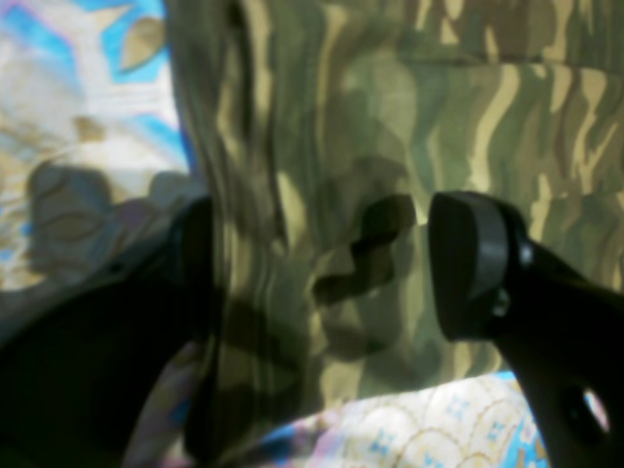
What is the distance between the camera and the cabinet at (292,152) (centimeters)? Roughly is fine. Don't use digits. not in frame
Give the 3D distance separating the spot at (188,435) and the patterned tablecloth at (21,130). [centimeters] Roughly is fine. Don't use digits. ten centimetres
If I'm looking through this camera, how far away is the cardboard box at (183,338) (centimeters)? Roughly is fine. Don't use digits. no cardboard box visible
